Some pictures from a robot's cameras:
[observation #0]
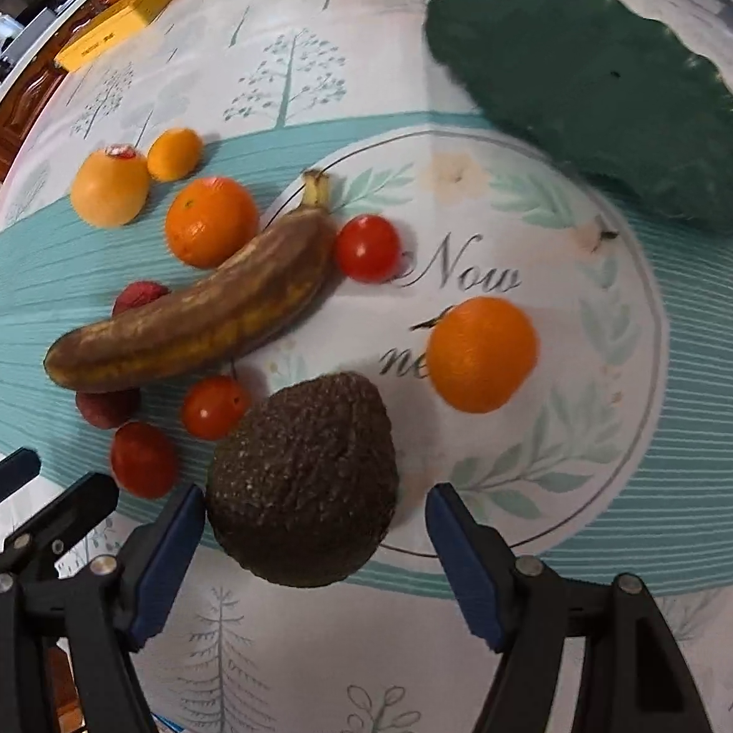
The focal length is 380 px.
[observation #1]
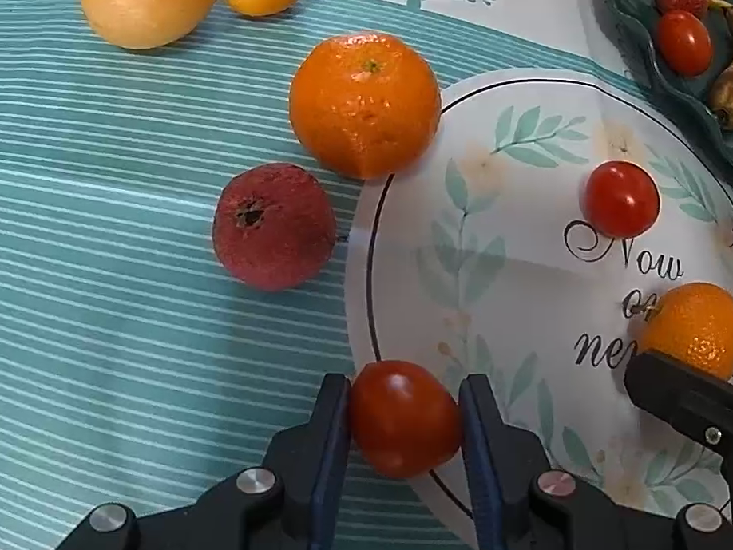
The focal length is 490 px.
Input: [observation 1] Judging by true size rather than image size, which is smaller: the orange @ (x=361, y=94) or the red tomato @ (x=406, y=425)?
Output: The red tomato
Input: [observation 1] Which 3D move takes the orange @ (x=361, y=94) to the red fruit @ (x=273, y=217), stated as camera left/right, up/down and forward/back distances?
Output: Left by 2.0 centimeters, then down by 3.5 centimeters, then back by 1.2 centimeters
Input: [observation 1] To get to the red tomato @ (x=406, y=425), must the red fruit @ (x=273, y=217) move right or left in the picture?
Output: Right
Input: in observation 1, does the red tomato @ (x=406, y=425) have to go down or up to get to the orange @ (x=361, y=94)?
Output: Up
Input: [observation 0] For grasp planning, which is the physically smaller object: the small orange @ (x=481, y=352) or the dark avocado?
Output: The small orange
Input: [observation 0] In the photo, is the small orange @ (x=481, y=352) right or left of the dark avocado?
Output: Right
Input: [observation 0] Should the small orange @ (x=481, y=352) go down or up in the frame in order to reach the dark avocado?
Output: Down
